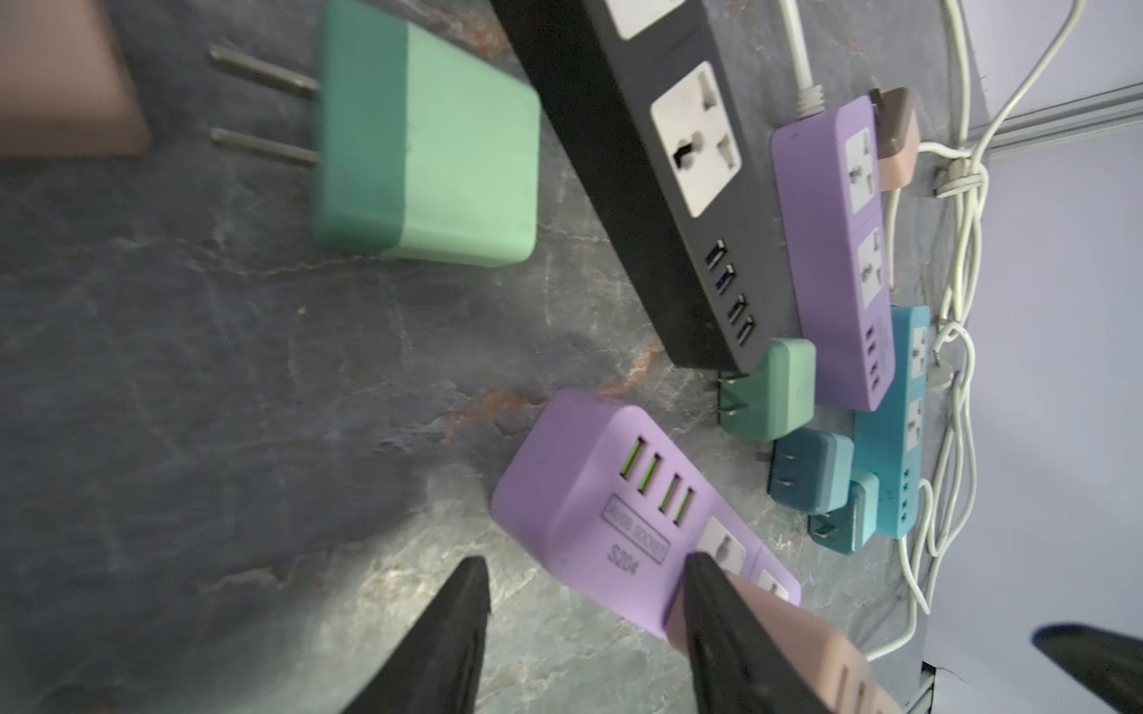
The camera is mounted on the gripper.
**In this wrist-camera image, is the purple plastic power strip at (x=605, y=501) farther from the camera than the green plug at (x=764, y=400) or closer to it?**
Closer.

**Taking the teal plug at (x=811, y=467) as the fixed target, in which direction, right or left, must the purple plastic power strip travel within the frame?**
Right.

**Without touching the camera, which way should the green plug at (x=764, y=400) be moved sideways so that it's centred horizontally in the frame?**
Left.

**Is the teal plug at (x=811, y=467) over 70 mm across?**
Nope.

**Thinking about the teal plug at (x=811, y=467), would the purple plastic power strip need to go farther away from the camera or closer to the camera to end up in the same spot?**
Farther.

